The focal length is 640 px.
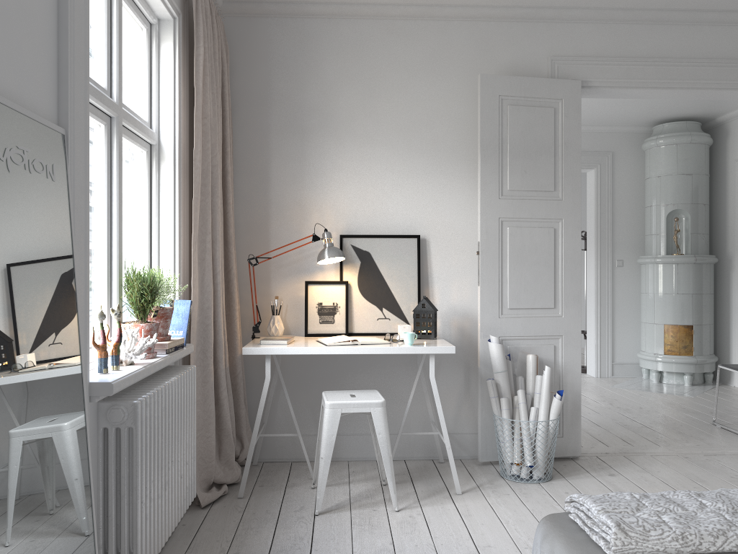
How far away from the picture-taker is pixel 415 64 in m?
3.97

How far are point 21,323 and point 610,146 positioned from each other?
22.4ft

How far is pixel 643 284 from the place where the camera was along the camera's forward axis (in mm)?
6884

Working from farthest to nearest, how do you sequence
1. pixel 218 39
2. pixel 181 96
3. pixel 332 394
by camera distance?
pixel 218 39 > pixel 332 394 > pixel 181 96

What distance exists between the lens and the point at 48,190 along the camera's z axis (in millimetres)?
1644

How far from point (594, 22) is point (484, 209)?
1.41 m

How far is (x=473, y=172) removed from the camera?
3987 mm

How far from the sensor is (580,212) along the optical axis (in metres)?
3.96

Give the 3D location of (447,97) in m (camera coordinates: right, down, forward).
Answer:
(0.49, -1.11, 3.98)

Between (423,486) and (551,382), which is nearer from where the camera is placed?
(423,486)

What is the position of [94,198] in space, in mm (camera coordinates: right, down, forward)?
(-1010, -282, 2353)

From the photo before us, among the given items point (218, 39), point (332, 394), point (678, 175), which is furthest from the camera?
point (678, 175)

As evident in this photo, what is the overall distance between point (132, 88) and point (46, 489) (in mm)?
1854

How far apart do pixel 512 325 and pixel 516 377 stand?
1.02ft

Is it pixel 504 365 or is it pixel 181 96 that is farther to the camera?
pixel 504 365

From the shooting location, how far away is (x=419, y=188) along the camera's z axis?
3.97 metres

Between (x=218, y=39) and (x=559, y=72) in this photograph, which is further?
(x=559, y=72)

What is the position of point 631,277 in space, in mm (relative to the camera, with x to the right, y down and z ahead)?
(2930, 29, 7128)

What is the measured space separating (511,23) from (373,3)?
2.87ft

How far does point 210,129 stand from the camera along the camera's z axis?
3.19 m

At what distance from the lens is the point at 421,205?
13.0ft

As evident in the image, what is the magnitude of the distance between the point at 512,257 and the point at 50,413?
2.87m

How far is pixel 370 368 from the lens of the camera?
3.96m
